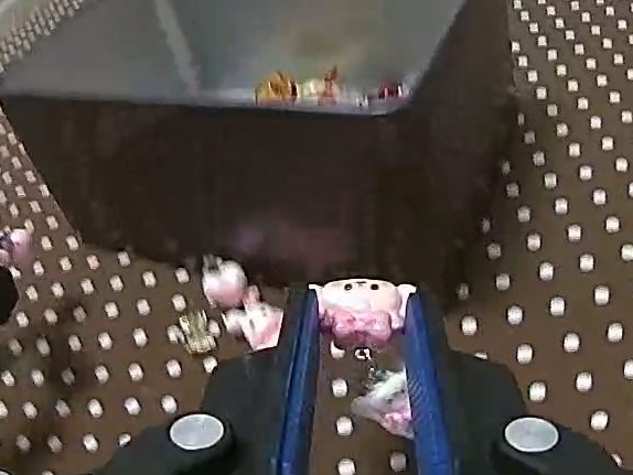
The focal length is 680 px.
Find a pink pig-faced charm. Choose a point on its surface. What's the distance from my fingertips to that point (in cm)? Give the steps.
Where the fingertips would meet: pixel (363, 325), depth ≈ 12.9 cm
Pink pig-faced charm: pixel (357, 306), depth ≈ 11.9 cm
Ahead = object depth - fingertip depth = 11.9 - 12.9 = -1.0 cm
Right of the fingertips ≈ -0.1 cm
Down from the fingertips ≈ -0.6 cm
Distance = sqrt(ahead^2 + right^2 + down^2) = sqrt((-1.0)^2 + (-0.1)^2 + (-0.6)^2) = 1.2 cm
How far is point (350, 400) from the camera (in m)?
0.159
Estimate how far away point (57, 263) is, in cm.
22.1
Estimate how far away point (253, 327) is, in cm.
17.6
